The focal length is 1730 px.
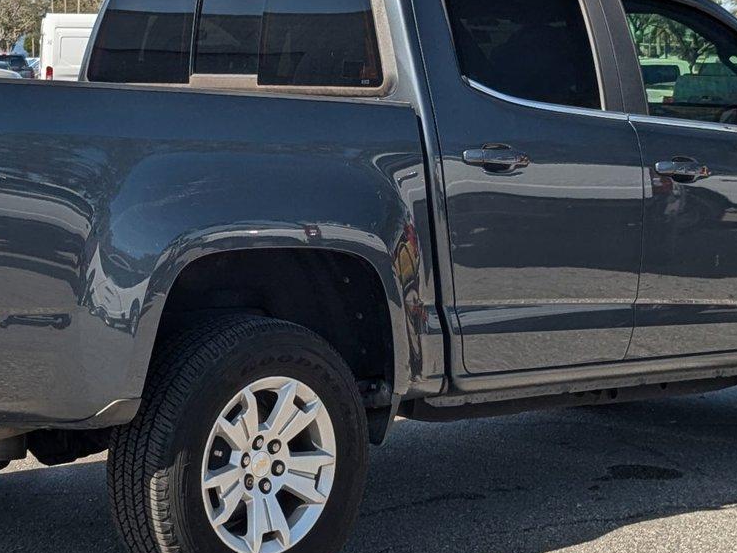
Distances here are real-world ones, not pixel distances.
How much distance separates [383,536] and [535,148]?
4.41 feet

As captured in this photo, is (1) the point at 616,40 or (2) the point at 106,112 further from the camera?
(1) the point at 616,40

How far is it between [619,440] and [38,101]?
3.71 meters

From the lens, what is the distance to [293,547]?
4875 millimetres

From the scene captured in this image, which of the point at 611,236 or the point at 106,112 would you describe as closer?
the point at 106,112

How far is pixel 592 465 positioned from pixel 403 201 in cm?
206

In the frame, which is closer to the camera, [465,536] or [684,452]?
[465,536]

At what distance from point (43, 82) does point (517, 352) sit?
189cm

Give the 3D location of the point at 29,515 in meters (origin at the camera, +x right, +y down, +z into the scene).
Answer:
(-1.14, 0.80, 5.80)

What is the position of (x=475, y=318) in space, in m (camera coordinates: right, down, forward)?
(0.33, 0.13, 5.32)

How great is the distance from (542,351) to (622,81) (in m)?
1.00

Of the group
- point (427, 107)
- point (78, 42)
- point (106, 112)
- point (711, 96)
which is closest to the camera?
point (106, 112)

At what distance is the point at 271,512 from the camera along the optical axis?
15.9 feet

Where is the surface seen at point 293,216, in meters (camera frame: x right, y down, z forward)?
(-0.21, -0.17, 4.79)

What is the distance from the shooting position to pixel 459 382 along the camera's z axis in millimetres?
5332

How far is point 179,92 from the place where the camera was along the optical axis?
15.1ft

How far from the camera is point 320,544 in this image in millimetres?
4956

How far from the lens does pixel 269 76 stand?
18.7 feet

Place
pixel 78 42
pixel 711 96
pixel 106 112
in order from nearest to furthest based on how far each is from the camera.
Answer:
1. pixel 106 112
2. pixel 711 96
3. pixel 78 42

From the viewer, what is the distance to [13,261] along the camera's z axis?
4.23 meters

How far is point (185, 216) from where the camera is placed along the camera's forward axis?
454 cm

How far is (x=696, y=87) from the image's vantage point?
617 cm

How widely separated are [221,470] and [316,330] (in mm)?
722
